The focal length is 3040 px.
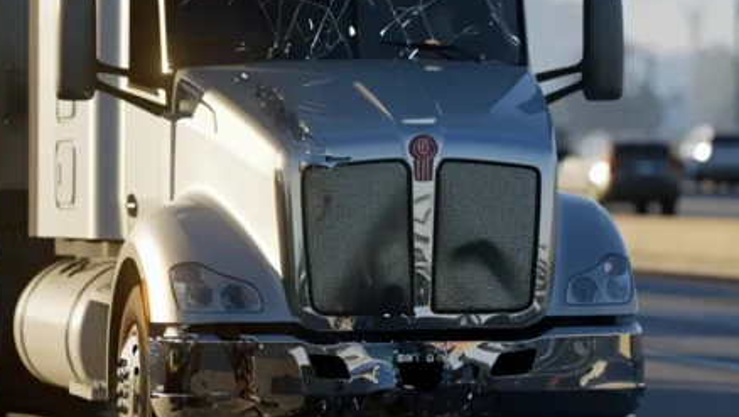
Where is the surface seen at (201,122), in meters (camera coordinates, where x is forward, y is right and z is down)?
(14.05, -0.78, -0.40)

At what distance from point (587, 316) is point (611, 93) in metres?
1.65

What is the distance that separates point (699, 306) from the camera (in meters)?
32.2

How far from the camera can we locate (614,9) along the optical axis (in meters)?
14.7

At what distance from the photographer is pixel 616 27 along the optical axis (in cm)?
1465

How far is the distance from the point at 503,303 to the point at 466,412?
0.54m

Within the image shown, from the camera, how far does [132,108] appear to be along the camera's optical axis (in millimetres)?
15036

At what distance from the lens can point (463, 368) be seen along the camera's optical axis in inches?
520

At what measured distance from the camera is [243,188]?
44.2ft

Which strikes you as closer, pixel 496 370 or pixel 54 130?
pixel 496 370

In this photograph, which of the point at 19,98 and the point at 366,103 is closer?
the point at 366,103

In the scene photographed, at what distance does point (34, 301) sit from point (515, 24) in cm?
354

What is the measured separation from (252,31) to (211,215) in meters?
1.18

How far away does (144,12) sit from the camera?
14683 millimetres

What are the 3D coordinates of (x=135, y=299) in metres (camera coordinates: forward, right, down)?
(13.91, -1.07, 0.42)

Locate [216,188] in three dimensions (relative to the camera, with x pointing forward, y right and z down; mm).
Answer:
(13772, -691, -92)

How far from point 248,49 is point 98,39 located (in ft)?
3.34

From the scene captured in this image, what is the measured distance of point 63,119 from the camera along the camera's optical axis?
16.2 metres

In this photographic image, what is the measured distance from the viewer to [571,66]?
48.1 feet

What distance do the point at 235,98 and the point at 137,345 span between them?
1.20 m
